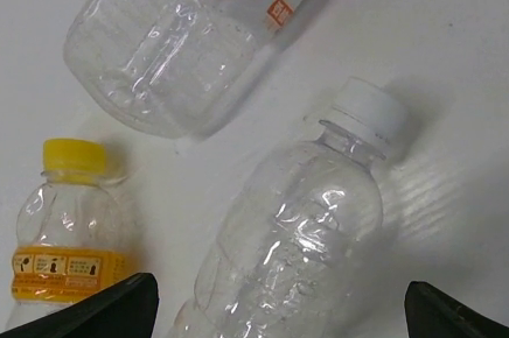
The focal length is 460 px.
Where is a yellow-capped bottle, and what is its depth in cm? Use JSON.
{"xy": [68, 259], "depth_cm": 23.0}
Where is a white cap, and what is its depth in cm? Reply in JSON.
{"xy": [363, 110], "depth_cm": 18.0}
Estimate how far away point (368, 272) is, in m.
0.223
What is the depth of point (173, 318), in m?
0.265
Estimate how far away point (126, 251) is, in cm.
26.8
